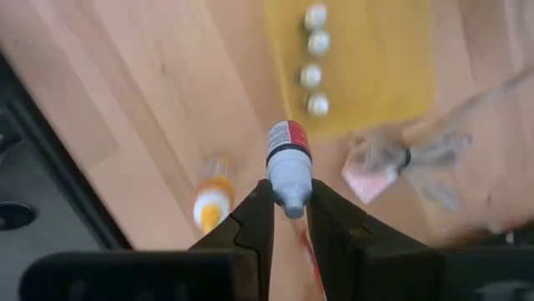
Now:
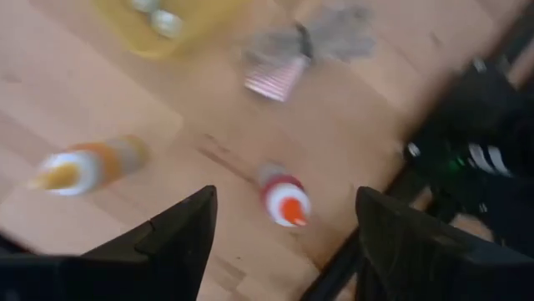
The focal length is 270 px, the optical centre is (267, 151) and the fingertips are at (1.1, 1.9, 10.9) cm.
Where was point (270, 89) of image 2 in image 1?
[360, 189]
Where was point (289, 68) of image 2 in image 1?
[382, 180]
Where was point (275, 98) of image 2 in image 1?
[360, 199]
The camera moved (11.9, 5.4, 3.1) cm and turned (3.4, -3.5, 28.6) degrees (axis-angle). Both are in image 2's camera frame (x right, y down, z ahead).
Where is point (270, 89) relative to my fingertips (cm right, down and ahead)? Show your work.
In image 1: (360, 189)
Lens distortion: small
With the camera's turn undone = (360, 189) rotated by (-3.4, 3.5, -28.6) degrees = (390, 151)
Shift in x = 390 - 270 = 120 px
Pixels from centre = 390 - 267 = 123 px
Depth = (focal length × move right - pixels from centre × move ahead) / shift = (270 × 11.9 - 123 × 3.1) / 120 = (3213 - 381.3) / 120 = 2831.7 / 120 = 23.6 cm
Right of the camera = (x - centre x) × depth / focal length = (270 - 267) × 23.6 / 270 = 0.3 cm
Down from the camera = (y - centre y) × depth / focal length = (89 - 151) × 23.6 / 270 = -5.4 cm
Offset = (right, down, depth) - fingertips = (0.3, -5.4, 23.6) - (1.1, 1.9, 10.9) = (-0.8, -7.3, 12.7) cm
If I closed now, would that point be between the fingertips? no
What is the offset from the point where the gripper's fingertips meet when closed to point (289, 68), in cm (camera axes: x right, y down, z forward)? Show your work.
In image 1: (382, 180)
Lens distortion: small
With the camera's turn undone = (382, 180) rotated by (-3.4, 3.5, -28.6) degrees = (405, 132)
Shift in x = 405 - 289 = 116 px
Pixels from centre = 405 - 267 = 138 px
Depth = (focal length × move right - pixels from centre × move ahead) / shift = (270 × 11.9 - 138 × 3.1) / 116 = (3213 - 427.8) / 116 = 2785.2 / 116 = 24.0 cm
Right of the camera = (x - centre x) × depth / focal length = (289 - 267) × 24.0 / 270 = 2.0 cm
Down from the camera = (y - centre y) × depth / focal length = (68 - 151) × 24.0 / 270 = -7.4 cm
Offset = (right, down, depth) - fingertips = (2.0, -7.4, 24.0) - (1.1, 1.9, 10.9) = (0.9, -9.3, 13.1) cm
If I closed now, would that point be between the fingertips? no
